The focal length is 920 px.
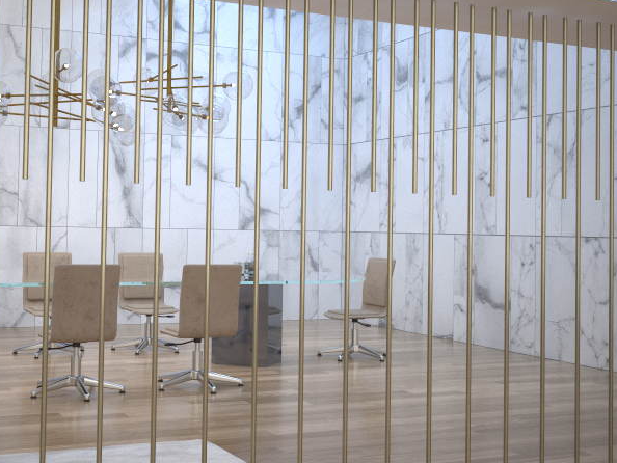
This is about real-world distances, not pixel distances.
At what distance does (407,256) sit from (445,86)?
2.21 meters

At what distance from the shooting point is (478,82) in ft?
35.0

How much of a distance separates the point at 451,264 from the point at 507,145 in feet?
20.6

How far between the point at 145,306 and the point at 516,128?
439 cm

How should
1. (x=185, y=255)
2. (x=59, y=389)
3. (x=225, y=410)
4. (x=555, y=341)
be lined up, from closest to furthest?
(x=225, y=410)
(x=59, y=389)
(x=555, y=341)
(x=185, y=255)

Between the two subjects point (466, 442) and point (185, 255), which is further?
point (185, 255)

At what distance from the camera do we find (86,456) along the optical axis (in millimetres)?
4989

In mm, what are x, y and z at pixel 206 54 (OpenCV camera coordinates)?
(-1384, -2399, 12334)

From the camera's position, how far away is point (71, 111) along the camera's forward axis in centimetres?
1147

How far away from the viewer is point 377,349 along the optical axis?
9502 mm

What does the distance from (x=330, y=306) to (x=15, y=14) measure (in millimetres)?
5877

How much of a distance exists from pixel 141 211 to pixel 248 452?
7054 millimetres

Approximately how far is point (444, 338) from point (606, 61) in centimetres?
384

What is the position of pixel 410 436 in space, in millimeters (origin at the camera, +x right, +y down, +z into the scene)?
(631, 1274, 5853)

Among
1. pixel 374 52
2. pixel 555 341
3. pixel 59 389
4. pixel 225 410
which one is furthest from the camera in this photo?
pixel 555 341

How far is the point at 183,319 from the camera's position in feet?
23.3

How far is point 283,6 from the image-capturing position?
16.5ft

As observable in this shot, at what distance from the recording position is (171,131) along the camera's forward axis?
39.8 feet

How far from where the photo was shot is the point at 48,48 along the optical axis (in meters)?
11.3

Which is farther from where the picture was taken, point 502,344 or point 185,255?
point 185,255

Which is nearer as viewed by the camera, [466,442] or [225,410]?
[466,442]

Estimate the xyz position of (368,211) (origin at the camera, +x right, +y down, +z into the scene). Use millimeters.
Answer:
(813, -281, 12737)

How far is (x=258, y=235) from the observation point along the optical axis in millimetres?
4217
